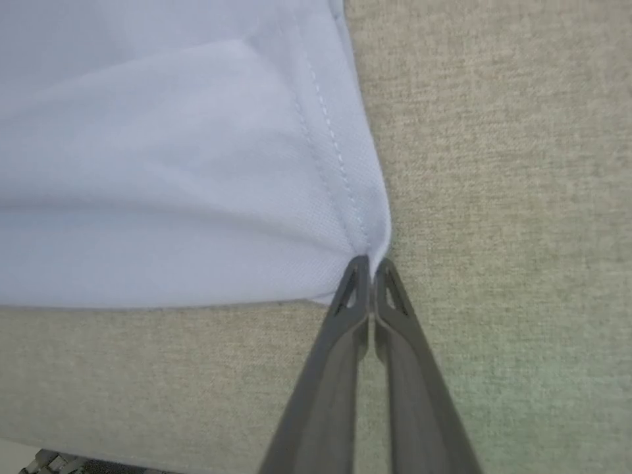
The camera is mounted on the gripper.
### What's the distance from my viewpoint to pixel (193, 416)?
About 12.4 cm from the camera.

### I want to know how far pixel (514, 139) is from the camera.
I'd say 8.5 cm.

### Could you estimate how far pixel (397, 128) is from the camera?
It's about 9.6 cm away.

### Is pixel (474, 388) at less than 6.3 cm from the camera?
no

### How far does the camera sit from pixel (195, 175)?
Looks like 11.3 cm.

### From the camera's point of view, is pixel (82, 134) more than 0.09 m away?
yes

